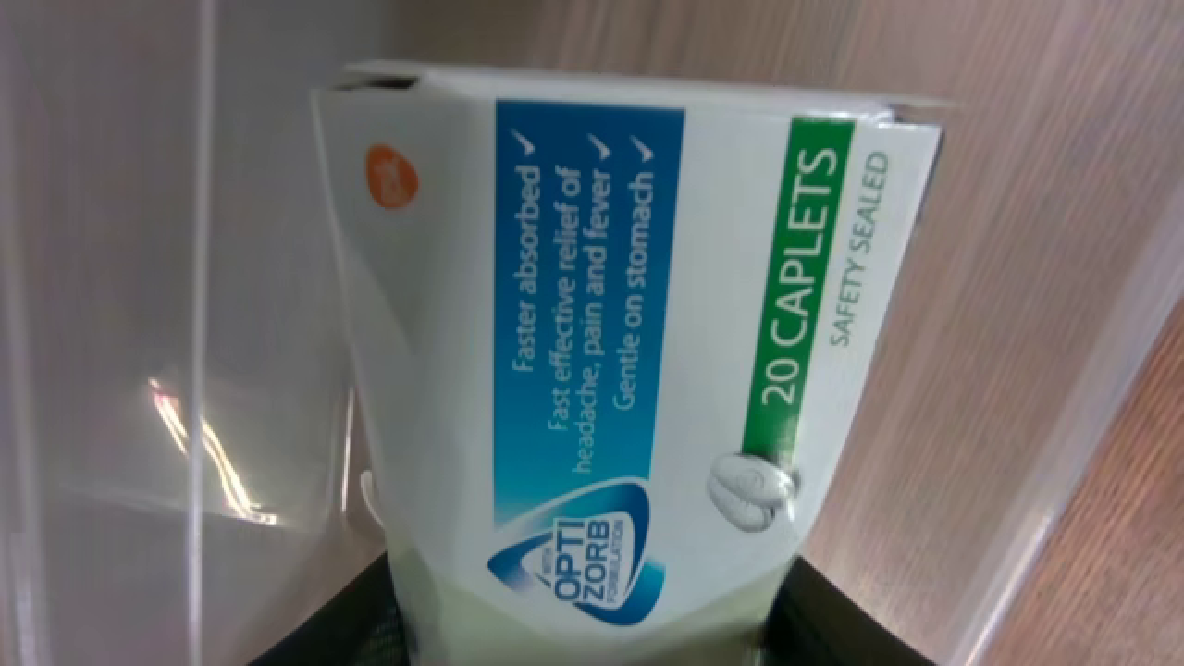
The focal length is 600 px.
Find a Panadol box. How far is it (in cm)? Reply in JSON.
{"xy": [622, 239], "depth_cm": 5.1}
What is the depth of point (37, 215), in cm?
16.9
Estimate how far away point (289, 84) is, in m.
0.156
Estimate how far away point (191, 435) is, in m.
0.188
